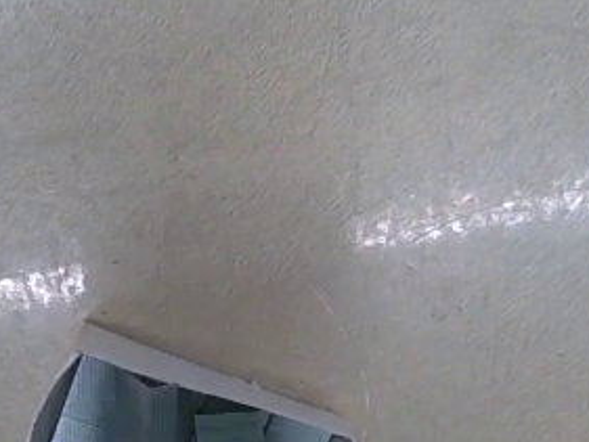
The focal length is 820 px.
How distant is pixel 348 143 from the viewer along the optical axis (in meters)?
0.149

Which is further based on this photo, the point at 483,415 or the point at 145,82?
the point at 483,415

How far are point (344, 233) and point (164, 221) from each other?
0.033 metres

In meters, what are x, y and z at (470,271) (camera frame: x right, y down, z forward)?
(0.033, 0.010, 0.156)

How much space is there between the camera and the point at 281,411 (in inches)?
6.03

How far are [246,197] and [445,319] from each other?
4.5 centimetres

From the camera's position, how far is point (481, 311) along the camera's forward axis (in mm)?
159

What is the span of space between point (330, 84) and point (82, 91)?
43 mm

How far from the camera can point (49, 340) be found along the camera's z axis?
6.12 inches

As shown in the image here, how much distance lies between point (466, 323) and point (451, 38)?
52mm

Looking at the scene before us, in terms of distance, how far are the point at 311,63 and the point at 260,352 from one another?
5.5 centimetres

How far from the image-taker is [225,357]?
158 millimetres

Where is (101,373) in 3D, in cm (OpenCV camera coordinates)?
(-3.7, 2.9, 15.2)

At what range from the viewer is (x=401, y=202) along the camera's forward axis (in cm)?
15.2

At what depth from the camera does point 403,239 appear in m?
0.154

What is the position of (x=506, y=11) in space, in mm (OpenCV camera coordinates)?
(35, -34, 145)

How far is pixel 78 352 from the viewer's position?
0.501ft

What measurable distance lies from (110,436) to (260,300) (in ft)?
0.129

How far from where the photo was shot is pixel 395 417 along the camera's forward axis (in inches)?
6.44
